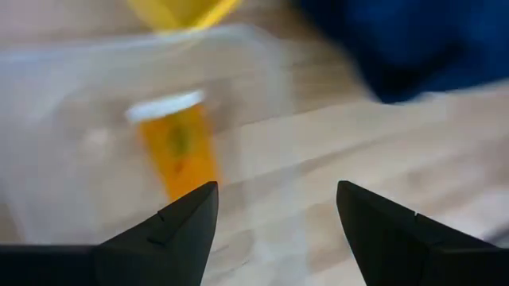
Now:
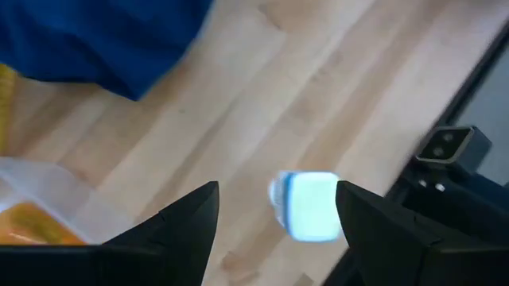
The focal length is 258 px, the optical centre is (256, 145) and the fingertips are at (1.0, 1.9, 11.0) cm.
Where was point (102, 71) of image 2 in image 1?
[426, 66]
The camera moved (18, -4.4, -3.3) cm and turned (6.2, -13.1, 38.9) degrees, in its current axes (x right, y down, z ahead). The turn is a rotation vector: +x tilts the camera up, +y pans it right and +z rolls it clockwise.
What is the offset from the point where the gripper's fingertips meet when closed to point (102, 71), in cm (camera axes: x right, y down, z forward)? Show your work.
In image 1: (426, 66)
Lens distortion: small
Without the rotation = (426, 66) rotated by (-6.2, 13.1, -38.9) degrees = (414, -34)
Parallax in x = 414 - 102 = 312 px
Pixels from centre = 414 - 256 = 158 px
Depth = (focal length * move right - pixels from centre * move ahead) / parallax = (258 * 18 - 158 * (-3.3)) / 312 = (4644 - (-521.4)) / 312 = 5165.4 / 312 = 16.6 cm
Right of the camera ≈ -10.1 cm
Down from the camera ≈ -4.8 cm
Offset = (right, down, depth) - fingertips = (-10.1, -4.8, 16.6) - (1.0, 1.9, 11.0) = (-11.1, -6.7, 5.6) cm
Between the fingers? no
